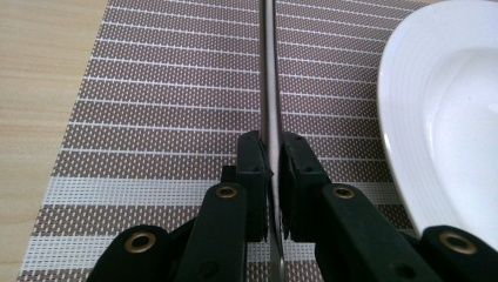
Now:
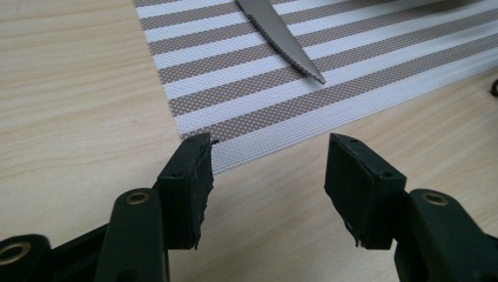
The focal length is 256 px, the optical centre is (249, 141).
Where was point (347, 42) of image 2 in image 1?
out of view
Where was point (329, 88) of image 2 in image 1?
out of view
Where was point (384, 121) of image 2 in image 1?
out of view
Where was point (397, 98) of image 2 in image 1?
out of view
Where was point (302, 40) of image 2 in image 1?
out of view
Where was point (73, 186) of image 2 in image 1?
out of view
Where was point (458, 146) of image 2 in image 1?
out of view
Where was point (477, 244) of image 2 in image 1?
on the gripper
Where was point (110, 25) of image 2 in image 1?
out of view
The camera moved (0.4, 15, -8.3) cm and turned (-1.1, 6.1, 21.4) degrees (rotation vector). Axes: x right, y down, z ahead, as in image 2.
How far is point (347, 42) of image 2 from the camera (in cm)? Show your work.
Same point in image 1: out of view, so can't triangulate
Depth ≈ 17.7 cm
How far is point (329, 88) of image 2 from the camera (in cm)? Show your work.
Same point in image 1: out of view, so can't triangulate
Depth ≈ 15.5 cm
